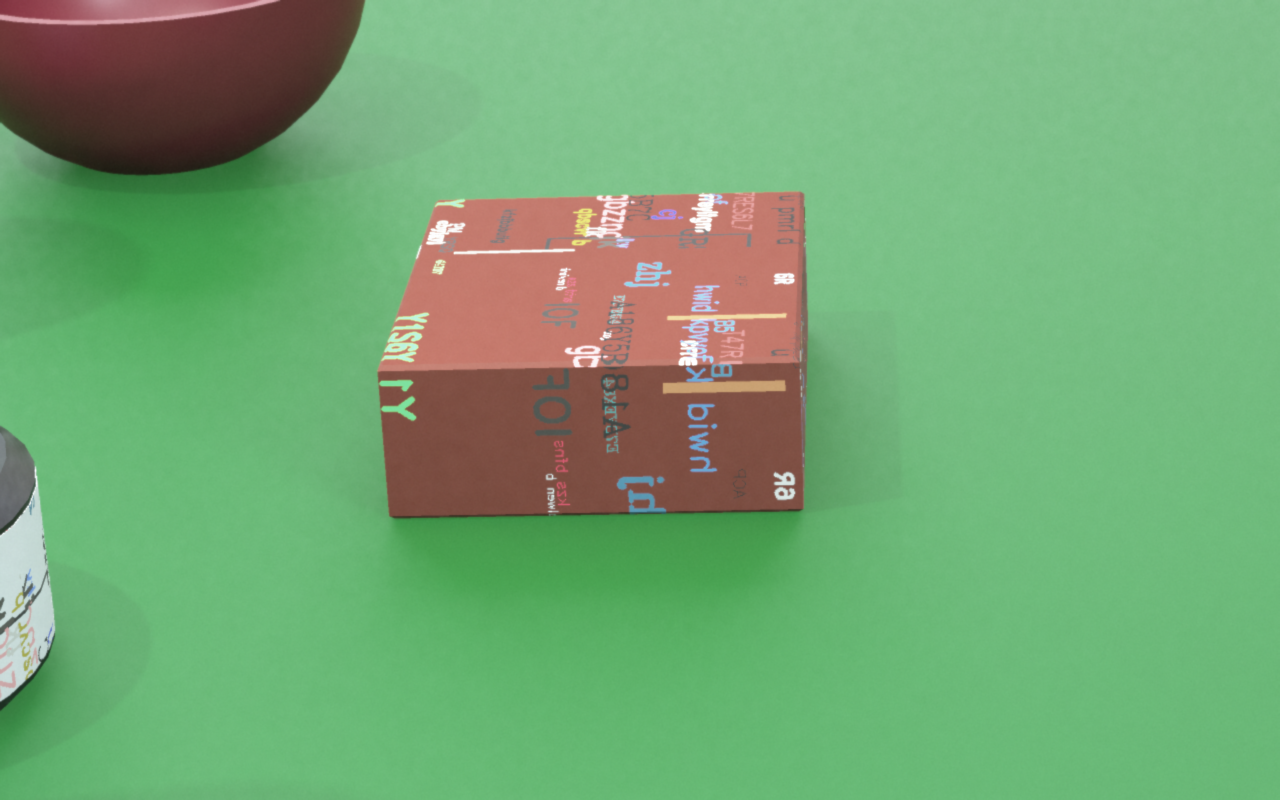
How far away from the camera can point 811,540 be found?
0.549m

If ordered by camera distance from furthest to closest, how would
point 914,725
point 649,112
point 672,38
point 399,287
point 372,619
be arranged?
1. point 672,38
2. point 649,112
3. point 399,287
4. point 372,619
5. point 914,725

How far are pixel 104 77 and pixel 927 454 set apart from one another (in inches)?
8.88

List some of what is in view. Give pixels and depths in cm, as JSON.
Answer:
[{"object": "box", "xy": [600, 358], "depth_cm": 55.2}]

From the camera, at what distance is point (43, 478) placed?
588 mm

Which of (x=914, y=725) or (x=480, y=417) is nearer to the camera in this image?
(x=914, y=725)

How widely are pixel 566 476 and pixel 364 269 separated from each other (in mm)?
137

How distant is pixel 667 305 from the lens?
57.4 cm

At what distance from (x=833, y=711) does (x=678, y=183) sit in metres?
0.251

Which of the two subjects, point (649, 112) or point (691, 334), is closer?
point (691, 334)

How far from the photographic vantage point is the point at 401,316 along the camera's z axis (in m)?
0.575

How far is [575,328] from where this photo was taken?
1.856ft

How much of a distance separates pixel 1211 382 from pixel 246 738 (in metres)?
0.206

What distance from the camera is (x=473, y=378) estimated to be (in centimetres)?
55.3

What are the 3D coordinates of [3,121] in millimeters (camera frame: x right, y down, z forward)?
(-143, -63, 739)

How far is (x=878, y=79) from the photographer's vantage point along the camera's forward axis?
0.790m

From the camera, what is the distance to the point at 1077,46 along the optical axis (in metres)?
0.808

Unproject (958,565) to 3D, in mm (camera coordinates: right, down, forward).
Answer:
(52, 27, 537)
